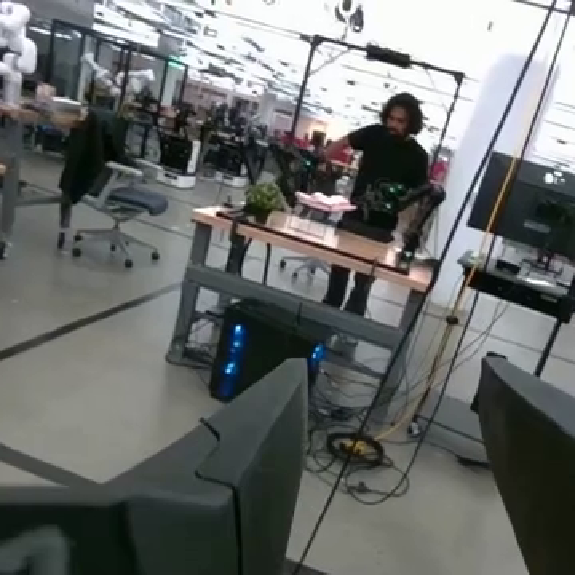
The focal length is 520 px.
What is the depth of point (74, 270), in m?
3.48
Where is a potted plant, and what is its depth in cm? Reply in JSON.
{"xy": [265, 200], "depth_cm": 261.5}
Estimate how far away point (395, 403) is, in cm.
273.6
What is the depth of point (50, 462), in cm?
183.4
